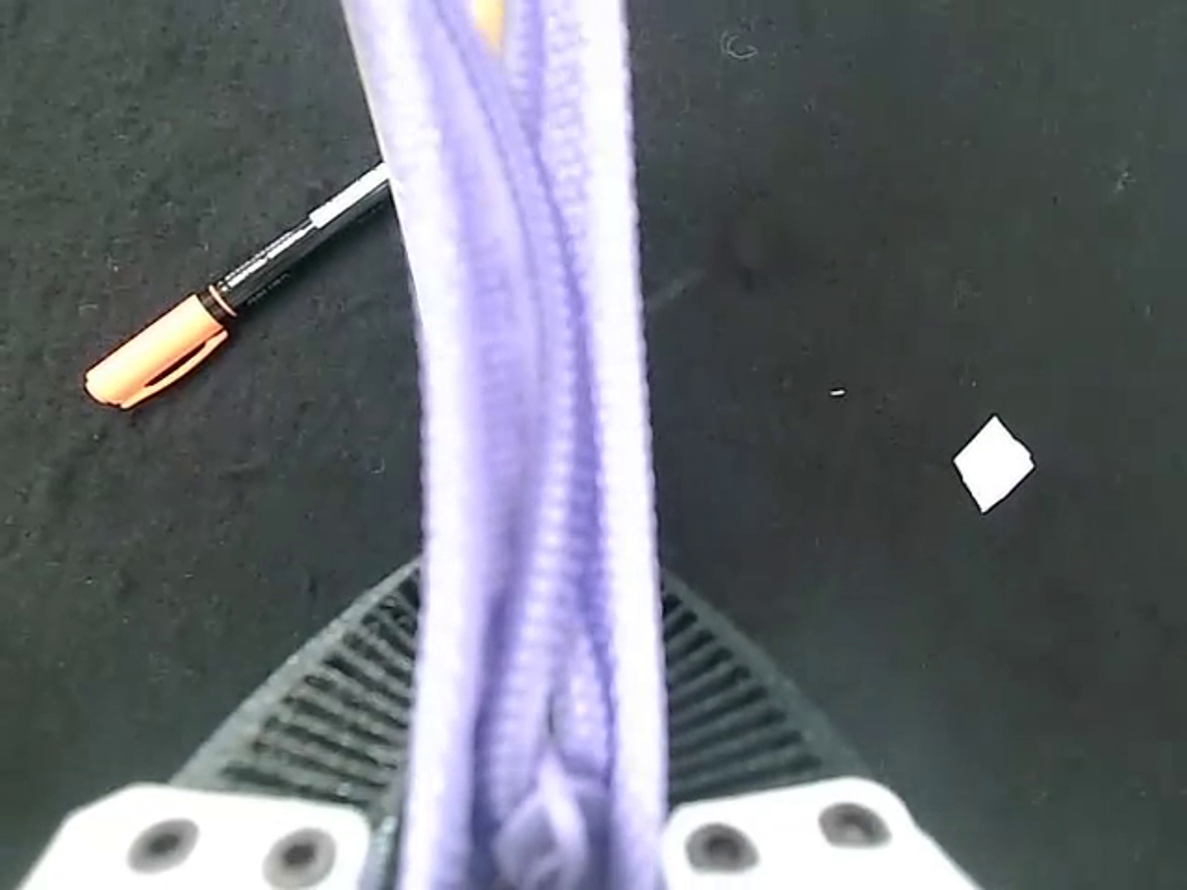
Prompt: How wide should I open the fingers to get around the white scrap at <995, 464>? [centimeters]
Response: 2.2 cm

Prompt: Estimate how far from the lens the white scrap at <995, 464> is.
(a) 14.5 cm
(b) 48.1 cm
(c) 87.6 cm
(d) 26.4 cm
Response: (d) 26.4 cm

